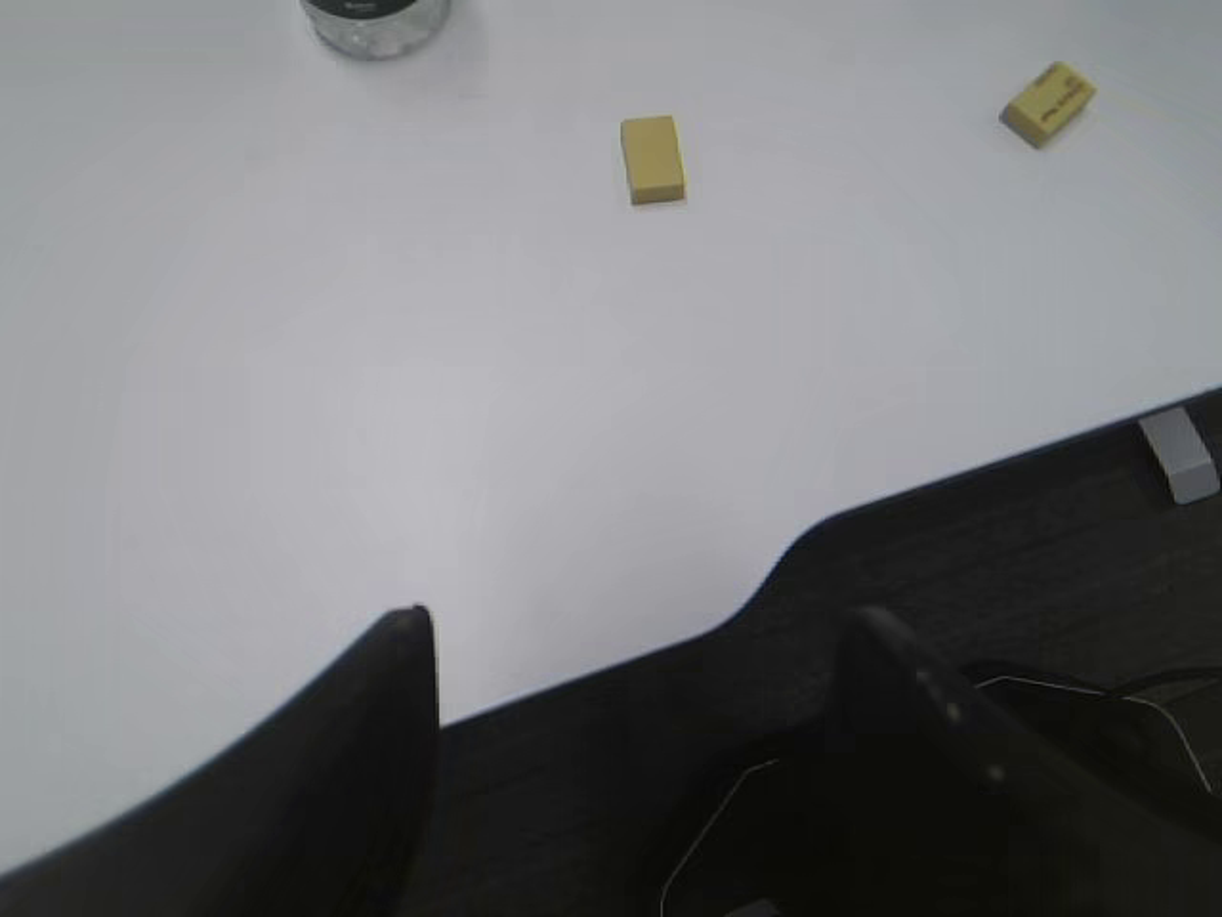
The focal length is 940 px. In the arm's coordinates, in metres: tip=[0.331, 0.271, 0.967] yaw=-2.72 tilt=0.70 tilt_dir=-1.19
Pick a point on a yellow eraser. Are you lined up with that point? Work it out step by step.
Yellow eraser: pixel (652, 142)
Going straight down, the gripper lands at: (582, 743)
Gap right in the picture ≈ 0.017 m
Gap up in the picture ≈ 0.219 m
Picture right, in the arm's axes = (cos(yaw), sin(yaw)) = (cos(-2.72), sin(-2.72)) = (-0.912, -0.409)
Picture up, in the arm's axes = (-sin(yaw), cos(yaw)) = (0.409, -0.912)
Move = gap right × picture right + gap up × picture up = 0.017 × (-0.912, -0.409) + 0.219 × (0.409, -0.912) = (0.074, -0.207) m
Goal = tip + move = (0.331, 0.271) + (0.074, -0.207) = (0.405, 0.064) m
Length of the move = √(0.074² + (-0.207)²) = 0.220 m
Lined up (within 0.02 m)? 0.220 ≥ 0.02, so no
